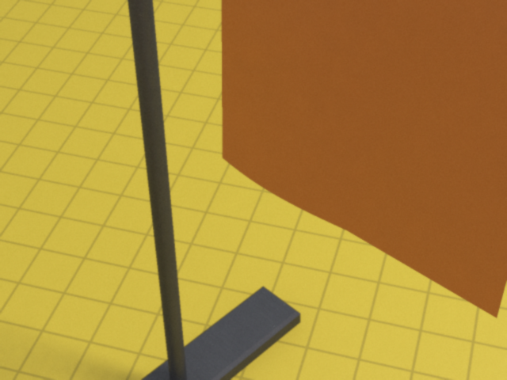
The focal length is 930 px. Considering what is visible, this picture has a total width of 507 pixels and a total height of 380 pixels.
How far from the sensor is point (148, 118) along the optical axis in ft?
1.226

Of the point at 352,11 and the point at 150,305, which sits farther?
the point at 150,305

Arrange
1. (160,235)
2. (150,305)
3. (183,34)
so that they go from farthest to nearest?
(183,34) > (150,305) > (160,235)

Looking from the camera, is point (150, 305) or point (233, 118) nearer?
point (233, 118)

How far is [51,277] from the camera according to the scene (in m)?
0.568

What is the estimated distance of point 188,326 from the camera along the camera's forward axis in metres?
0.539

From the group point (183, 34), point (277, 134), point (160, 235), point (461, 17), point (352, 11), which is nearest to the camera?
point (461, 17)

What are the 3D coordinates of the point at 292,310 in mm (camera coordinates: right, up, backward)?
(22, -69, -532)

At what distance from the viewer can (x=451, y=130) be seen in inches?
9.85

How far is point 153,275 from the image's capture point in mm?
568

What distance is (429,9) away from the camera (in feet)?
0.771

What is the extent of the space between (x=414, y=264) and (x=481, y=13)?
9.1 centimetres

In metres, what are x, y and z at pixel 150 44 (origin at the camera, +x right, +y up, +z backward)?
(-0.039, 0.055, -0.351)

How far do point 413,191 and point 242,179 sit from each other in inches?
14.38

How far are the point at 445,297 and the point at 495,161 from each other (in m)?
0.322

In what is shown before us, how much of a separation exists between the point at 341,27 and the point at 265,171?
70 millimetres

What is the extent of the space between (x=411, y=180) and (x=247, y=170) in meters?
0.069

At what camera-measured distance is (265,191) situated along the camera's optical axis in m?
0.624

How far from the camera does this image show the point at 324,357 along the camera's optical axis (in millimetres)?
522

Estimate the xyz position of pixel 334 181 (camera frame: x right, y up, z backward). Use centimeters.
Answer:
(2.5, 0.3, -29.2)

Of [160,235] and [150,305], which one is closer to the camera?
[160,235]

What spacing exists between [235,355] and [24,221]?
0.182 meters

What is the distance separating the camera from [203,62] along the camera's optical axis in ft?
2.413
